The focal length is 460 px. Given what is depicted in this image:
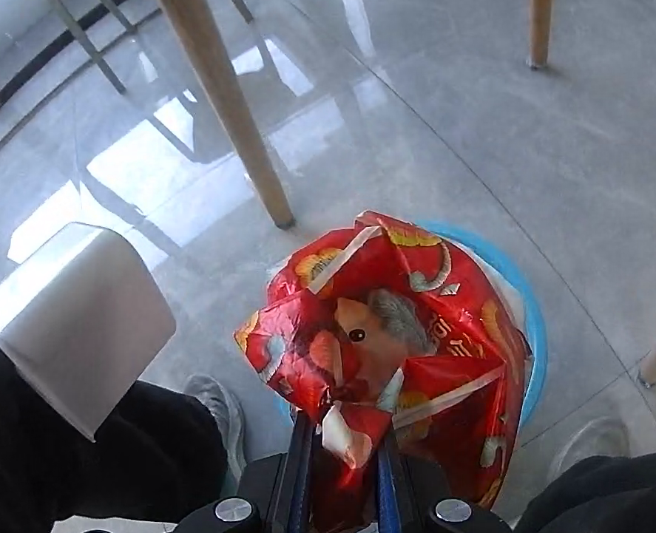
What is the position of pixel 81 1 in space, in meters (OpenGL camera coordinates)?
(-1.247, 1.389, -1.781)

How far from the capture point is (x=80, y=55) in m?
1.532

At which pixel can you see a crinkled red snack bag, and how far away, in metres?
(404,335), 0.136 metres

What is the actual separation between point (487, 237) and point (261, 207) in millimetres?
421

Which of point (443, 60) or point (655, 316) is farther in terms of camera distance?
point (443, 60)

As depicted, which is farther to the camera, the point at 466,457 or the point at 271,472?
the point at 466,457

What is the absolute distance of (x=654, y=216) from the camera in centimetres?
62.4

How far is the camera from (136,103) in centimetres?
119.6

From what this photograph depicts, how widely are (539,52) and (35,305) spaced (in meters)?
0.946

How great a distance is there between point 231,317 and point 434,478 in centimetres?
72.0

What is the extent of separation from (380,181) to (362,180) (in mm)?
33

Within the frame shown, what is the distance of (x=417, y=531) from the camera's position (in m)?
0.071

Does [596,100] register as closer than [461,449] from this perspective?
No

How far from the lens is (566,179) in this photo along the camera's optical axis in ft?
2.300

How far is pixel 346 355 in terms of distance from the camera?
4.95 inches

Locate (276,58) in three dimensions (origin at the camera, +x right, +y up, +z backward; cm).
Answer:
(-13.3, 53.3, -106.9)

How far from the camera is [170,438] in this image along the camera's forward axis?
479 millimetres

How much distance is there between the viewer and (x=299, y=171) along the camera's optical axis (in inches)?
34.38
